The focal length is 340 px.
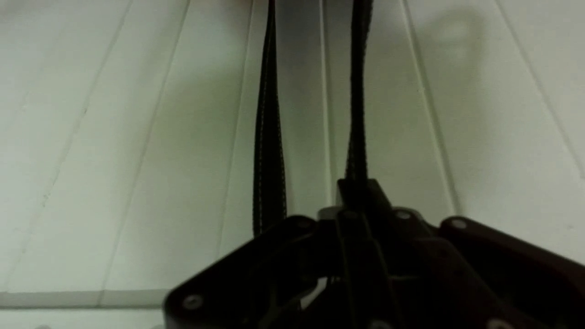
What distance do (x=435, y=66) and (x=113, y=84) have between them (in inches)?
12.68

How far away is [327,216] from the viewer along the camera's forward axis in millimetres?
137

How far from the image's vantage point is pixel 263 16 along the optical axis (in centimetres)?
37.2

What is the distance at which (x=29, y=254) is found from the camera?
26.7cm

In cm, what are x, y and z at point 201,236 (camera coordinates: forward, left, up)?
(24.9, 7.0, -5.3)

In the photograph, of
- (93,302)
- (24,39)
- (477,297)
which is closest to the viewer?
(477,297)

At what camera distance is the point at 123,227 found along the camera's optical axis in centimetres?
26.5

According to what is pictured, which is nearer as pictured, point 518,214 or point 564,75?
point 518,214

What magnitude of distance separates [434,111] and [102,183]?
28.6 centimetres

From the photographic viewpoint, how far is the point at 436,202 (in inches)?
9.09

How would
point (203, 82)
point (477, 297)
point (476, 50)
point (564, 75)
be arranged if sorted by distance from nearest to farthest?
1. point (477, 297)
2. point (564, 75)
3. point (476, 50)
4. point (203, 82)

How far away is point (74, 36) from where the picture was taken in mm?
418

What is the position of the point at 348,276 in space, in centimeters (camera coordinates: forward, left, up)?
(8.7, -1.4, -2.9)

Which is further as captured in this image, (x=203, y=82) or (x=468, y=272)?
(x=203, y=82)

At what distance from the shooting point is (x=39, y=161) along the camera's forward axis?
0.318 meters

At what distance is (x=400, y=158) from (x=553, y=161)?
101 millimetres

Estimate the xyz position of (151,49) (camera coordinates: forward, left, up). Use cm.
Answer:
(37.6, 16.1, 13.1)

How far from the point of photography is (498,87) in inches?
10.61

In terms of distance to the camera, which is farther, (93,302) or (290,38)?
(290,38)

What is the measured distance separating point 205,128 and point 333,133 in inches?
4.55

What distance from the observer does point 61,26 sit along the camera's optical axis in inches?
17.12

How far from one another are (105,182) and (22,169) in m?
0.096

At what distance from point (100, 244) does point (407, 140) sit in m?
0.251
